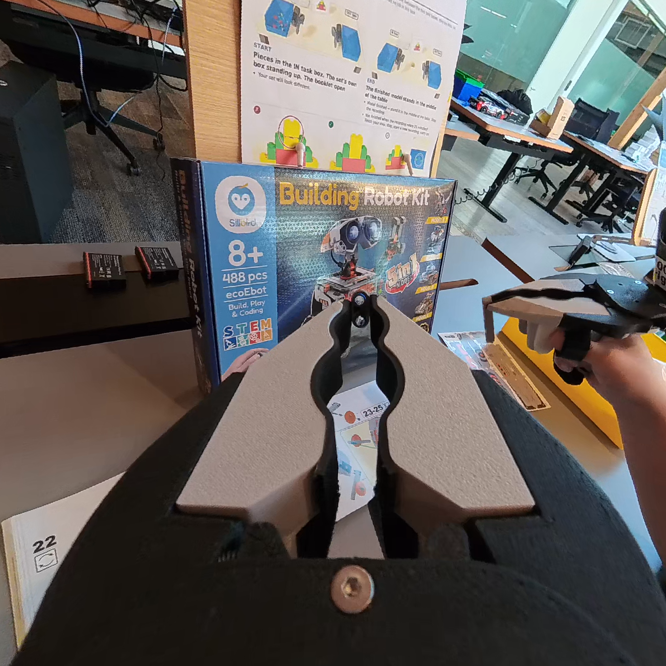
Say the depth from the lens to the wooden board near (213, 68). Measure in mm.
324mm.
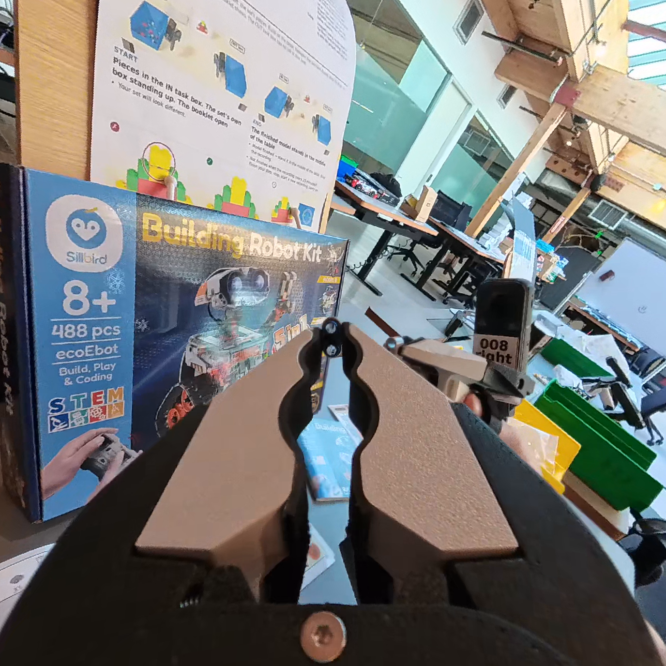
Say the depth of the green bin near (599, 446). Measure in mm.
801mm.
